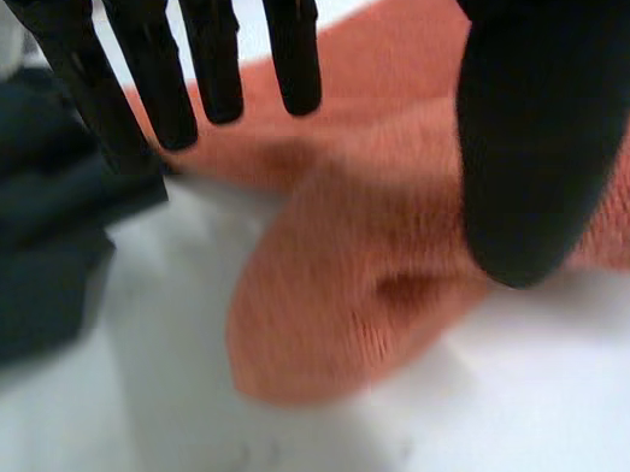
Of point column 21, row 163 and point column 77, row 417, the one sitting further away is point column 21, row 163.
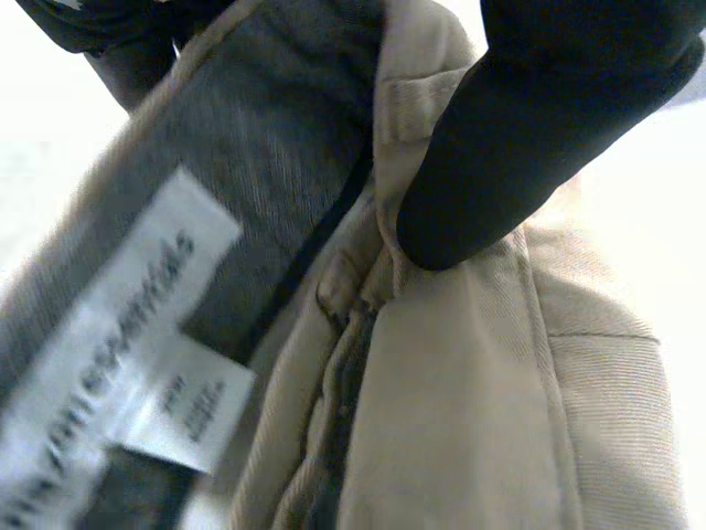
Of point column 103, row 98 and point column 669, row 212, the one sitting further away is point column 103, row 98.
